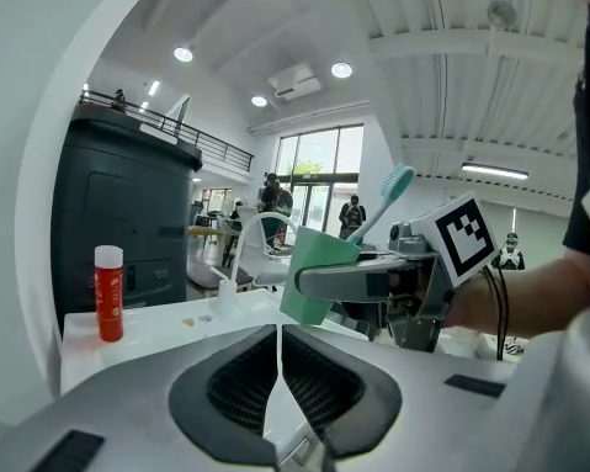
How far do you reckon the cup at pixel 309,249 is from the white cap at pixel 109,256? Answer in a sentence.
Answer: As the crow flies, the cup at pixel 309,249 to the white cap at pixel 109,256 is 384 mm.
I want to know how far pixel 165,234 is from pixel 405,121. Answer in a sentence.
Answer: The vector from pixel 165,234 to pixel 405,121 has a length of 3106 mm.
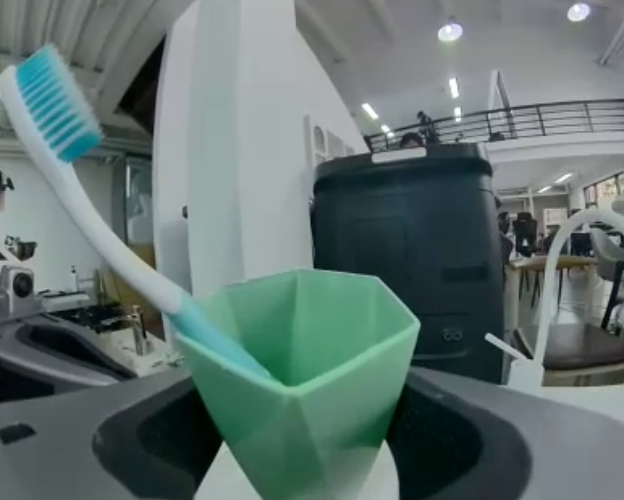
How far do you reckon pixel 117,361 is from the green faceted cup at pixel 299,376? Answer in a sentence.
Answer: As the crow flies, pixel 117,361 to the green faceted cup at pixel 299,376 is 113 mm.
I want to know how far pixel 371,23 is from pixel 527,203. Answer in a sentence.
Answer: The vector from pixel 371,23 to pixel 527,203 has a length of 4783 mm.
